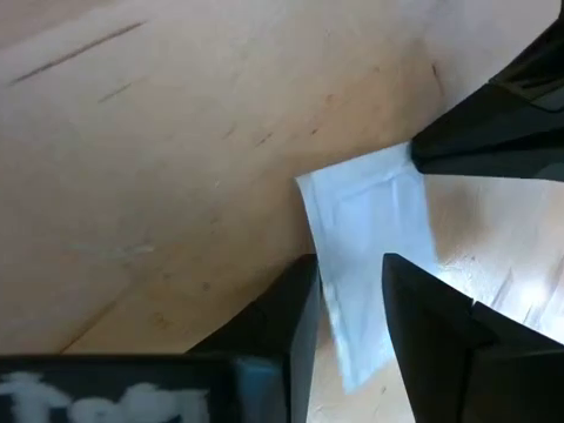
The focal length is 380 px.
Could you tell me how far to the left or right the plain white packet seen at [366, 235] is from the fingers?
0.1 inches right.
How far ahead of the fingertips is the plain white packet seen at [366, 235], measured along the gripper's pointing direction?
About 0.3 inches.
